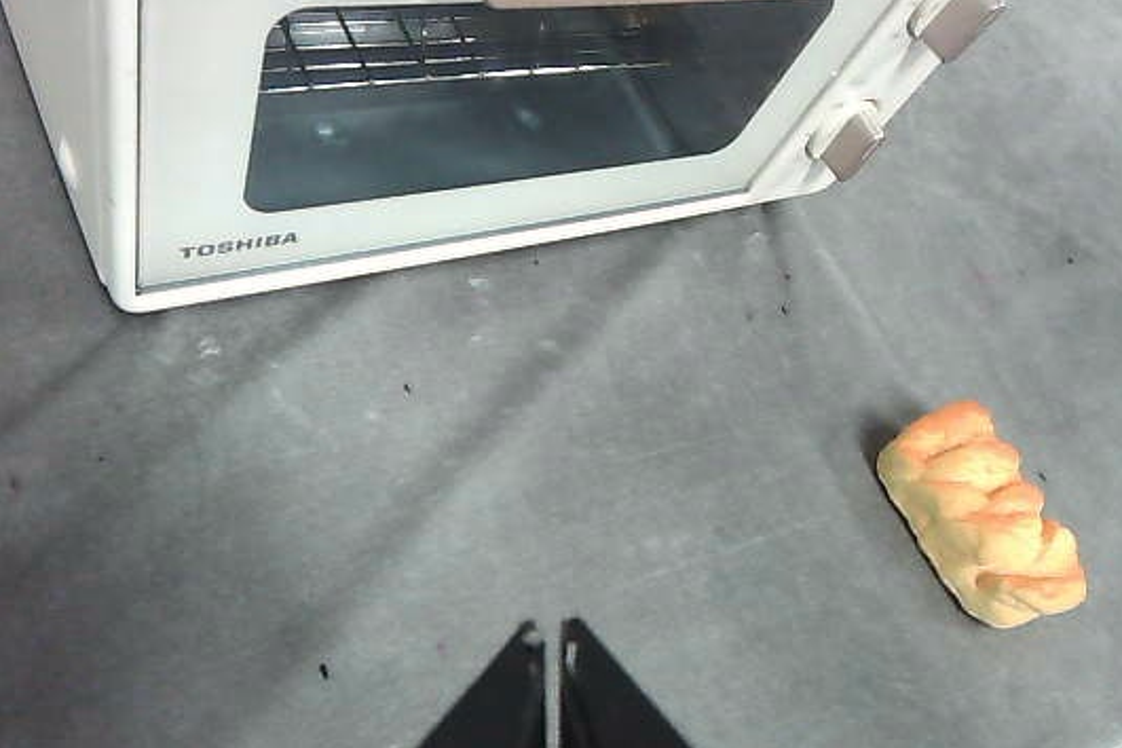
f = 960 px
The bread @ <1006, 561> is at a depth of 42.0 cm.
The bread @ <1006, 561> has a width of 5.8 cm.
Physically, the bread @ <1006, 561> is about 10.1 cm in length.
